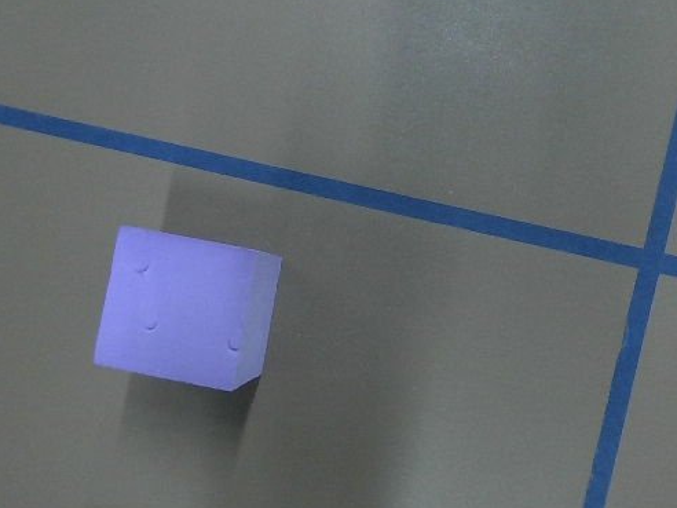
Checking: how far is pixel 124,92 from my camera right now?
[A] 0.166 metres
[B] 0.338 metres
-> B
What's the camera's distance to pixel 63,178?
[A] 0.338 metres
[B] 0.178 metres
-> A
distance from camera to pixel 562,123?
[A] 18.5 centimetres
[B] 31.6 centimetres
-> B
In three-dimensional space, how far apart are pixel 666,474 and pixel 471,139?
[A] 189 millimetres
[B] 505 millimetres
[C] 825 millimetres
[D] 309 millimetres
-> A
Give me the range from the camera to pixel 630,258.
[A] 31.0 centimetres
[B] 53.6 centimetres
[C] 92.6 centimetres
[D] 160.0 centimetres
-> A
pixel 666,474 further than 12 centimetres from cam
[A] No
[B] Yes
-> B
